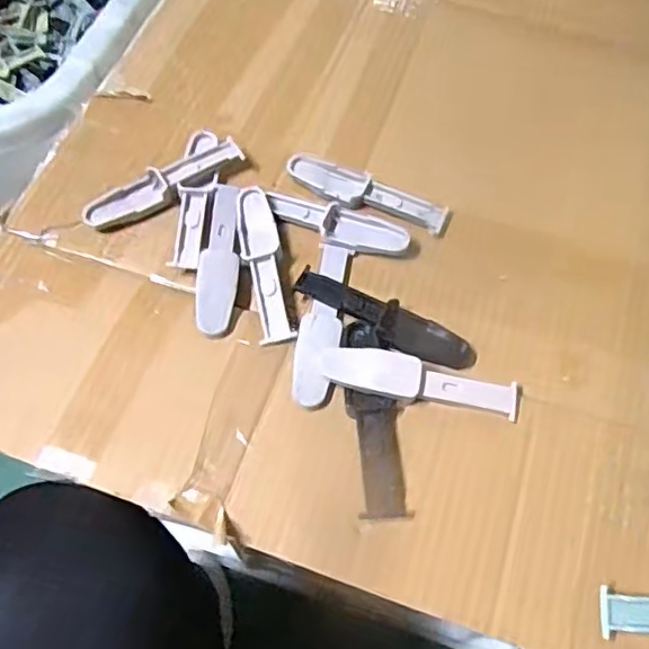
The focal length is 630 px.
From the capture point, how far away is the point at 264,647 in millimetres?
599

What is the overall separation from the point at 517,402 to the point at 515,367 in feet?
0.07

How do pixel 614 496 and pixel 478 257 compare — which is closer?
pixel 614 496

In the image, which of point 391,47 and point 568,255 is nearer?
point 568,255

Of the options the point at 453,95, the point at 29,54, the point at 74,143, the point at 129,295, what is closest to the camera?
the point at 129,295

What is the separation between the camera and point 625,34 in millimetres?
489

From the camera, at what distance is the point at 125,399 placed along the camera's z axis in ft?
1.08

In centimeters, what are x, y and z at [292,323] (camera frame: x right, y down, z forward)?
(-1.8, 0.0, 35.1)

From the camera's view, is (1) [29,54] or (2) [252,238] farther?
(1) [29,54]

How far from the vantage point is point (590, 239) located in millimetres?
393

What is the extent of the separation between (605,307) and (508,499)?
13.4 cm

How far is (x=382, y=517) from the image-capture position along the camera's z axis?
0.30 m

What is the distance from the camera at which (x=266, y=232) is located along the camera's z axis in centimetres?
37.8

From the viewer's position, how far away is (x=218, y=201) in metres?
0.39

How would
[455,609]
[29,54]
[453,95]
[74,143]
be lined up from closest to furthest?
[455,609]
[74,143]
[453,95]
[29,54]

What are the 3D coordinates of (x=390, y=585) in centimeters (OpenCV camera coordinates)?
(3.1, 12.1, 29.2)

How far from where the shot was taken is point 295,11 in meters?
0.49

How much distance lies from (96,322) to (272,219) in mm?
119

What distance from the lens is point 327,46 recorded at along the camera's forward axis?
1.551ft

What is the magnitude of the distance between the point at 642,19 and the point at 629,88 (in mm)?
76

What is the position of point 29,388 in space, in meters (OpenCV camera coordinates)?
(-0.155, 0.034, 0.332)

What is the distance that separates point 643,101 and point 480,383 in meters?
0.27

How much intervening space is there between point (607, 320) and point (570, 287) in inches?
1.11
